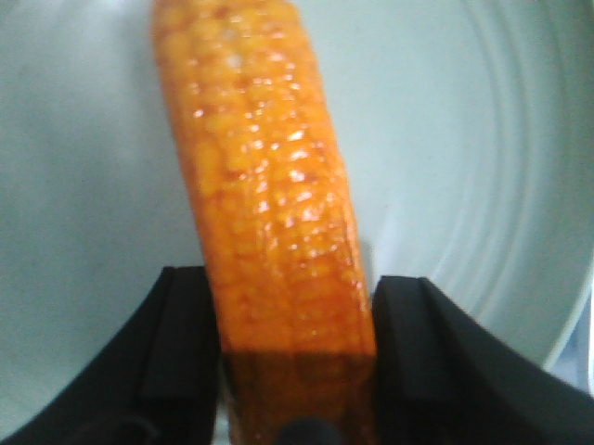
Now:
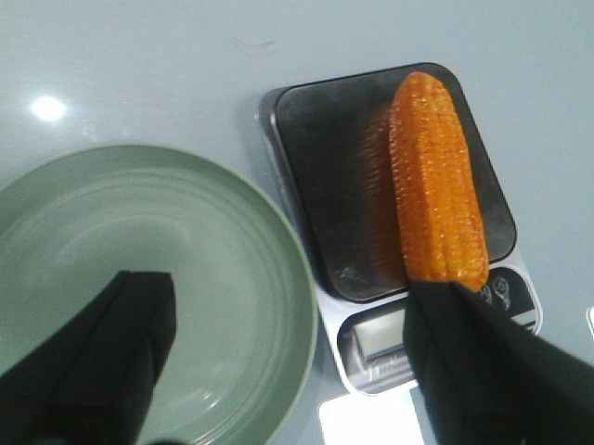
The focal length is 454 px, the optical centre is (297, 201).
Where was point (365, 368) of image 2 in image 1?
out of view
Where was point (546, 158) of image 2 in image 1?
out of view
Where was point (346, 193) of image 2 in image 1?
out of view
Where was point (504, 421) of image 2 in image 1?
on the gripper
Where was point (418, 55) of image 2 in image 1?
out of view
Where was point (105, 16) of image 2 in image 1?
out of view
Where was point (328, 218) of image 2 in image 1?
out of view
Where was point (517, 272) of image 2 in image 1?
out of view
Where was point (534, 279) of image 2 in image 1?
out of view
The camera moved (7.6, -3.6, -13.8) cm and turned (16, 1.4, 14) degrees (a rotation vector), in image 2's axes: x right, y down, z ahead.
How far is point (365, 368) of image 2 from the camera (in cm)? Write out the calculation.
Match in image 1: out of view, so can't triangulate
Depth by eye ~ 26.7 cm
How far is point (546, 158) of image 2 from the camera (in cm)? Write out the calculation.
Match in image 1: out of view, so can't triangulate
Depth by eye ~ 36.7 cm
